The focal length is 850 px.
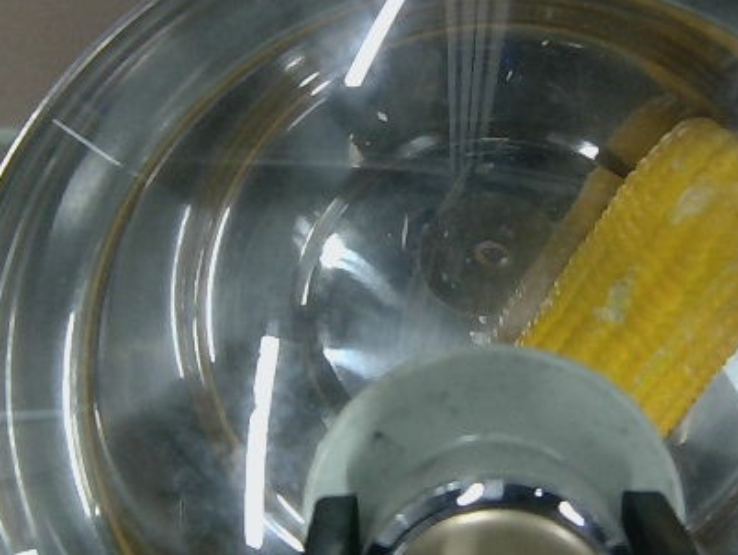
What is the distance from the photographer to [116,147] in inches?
7.77

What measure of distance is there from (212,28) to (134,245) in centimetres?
5.9

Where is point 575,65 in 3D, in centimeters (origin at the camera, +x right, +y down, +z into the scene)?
(5.6, -5.8, 22.8)

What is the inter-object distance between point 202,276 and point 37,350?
0.052 m

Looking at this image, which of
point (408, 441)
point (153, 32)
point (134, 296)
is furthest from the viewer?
point (134, 296)

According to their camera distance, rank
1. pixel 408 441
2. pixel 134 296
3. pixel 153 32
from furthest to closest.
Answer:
1. pixel 134 296
2. pixel 153 32
3. pixel 408 441

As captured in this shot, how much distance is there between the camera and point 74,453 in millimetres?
219

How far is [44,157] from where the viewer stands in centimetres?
19.0

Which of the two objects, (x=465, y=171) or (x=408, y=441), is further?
(x=465, y=171)

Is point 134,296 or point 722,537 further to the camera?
point 722,537

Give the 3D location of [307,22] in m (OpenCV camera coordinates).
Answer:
(-0.014, -0.059, 0.198)

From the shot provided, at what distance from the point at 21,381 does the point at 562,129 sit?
16.3cm

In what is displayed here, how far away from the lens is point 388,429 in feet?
0.511

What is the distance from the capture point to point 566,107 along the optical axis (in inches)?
9.71

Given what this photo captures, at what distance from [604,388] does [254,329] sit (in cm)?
13.2

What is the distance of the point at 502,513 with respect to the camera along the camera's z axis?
13.3 centimetres

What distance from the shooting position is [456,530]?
0.134m

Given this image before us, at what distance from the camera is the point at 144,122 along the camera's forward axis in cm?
19.8

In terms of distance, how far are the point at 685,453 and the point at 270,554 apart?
13.6 cm

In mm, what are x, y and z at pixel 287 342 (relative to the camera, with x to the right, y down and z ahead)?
(-25, 20, 267)

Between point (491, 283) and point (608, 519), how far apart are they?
0.151m

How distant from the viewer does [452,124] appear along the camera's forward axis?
0.845ft

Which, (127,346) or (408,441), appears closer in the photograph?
(408,441)
